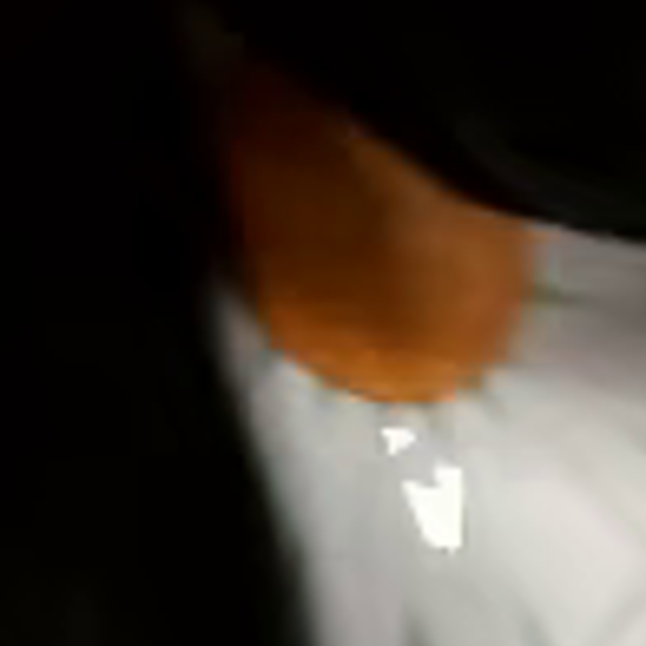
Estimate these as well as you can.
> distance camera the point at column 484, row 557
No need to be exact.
Around 18 cm
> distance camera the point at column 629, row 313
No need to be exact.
Around 15 cm
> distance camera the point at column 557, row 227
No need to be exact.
Around 15 cm
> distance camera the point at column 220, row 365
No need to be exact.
Around 19 cm
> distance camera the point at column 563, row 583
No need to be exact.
Around 17 cm
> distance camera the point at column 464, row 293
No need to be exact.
Around 16 cm
